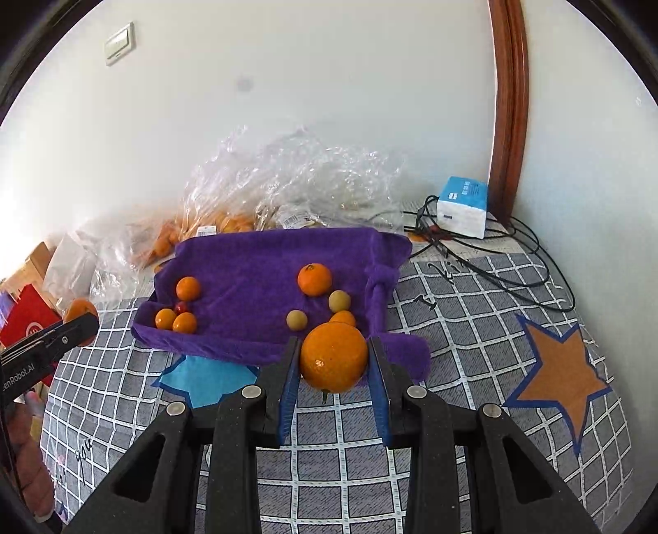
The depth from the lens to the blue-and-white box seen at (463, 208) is 14.3in.
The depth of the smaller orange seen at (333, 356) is 3.9in.
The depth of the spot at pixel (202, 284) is 14.1in.
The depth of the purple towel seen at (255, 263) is 15.1in.
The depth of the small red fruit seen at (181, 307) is 12.0in.
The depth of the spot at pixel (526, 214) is 16.7in.
